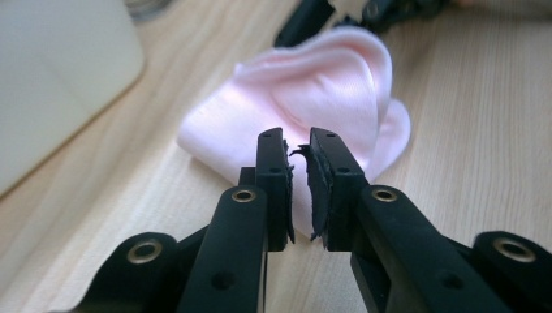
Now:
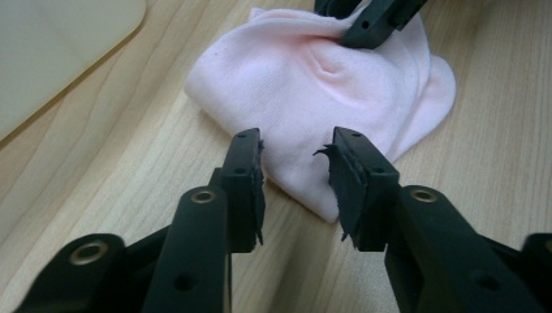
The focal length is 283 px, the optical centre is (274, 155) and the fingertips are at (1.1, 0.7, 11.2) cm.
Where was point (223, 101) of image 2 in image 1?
[210, 147]
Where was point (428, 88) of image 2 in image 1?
[386, 126]
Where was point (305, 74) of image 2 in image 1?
[280, 118]
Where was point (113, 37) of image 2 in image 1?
[116, 88]
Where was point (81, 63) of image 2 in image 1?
[87, 112]
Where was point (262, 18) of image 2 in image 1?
[247, 69]
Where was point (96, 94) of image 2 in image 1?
[100, 139]
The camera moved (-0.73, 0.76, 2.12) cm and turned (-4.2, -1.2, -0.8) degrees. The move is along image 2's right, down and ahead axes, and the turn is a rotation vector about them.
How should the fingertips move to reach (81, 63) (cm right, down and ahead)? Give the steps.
In image 1: (87, 112)
Lens distortion: small
Corrected for the turn = (87, 112) rotated by (4.2, 1.2, 0.8) degrees = (94, 89)
Shift in y = 89 - 63 = 26 px
Pixels from centre = 89 - 155 = -66 px
Depth = (focal length * move down - pixels from centre * move ahead) / shift = (283 * 0.76 - (-66) * 2.12) / 26 = (215.08 - (-139.92)) / 26 = 355 / 26 = 13.7 cm
Right of the camera ~ -9.5 cm
Down from the camera ~ -4.5 cm
From the fingertips = (right, down, depth) - fingertips = (-9.5, -4.5, 13.7) - (1.1, 0.7, 11.2) = (-10.6, -5.2, 2.5) cm
Between the fingers? no
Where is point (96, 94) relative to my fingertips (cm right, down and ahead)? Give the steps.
In image 1: (100, 139)
Lens distortion: small
Corrected for the turn = (100, 139) rotated by (4.2, 1.2, 0.8) degrees = (107, 116)
Shift in y = 116 - 94 = 22 px
Pixels from centre = 116 - 155 = -39 px
Depth = (focal length * move down - pixels from centre * move ahead) / shift = (283 * 0.76 - (-39) * 2.12) / 22 = (215.08 - (-82.68)) / 22 = 297.76 / 22 = 13.5 cm
Right of the camera = (x - centre x) * depth / focal length = (96 - 274) * 13.5 / 283 = -8.5 cm
Down from the camera = (y - centre y) * depth / focal length = (94 - 155) * 13.5 / 283 = -2.9 cm
From the fingertips = (right, down, depth) - fingertips = (-8.5, -2.9, 13.5) - (1.1, 0.7, 11.2) = (-9.6, -3.6, 2.3) cm
Between the fingers? no
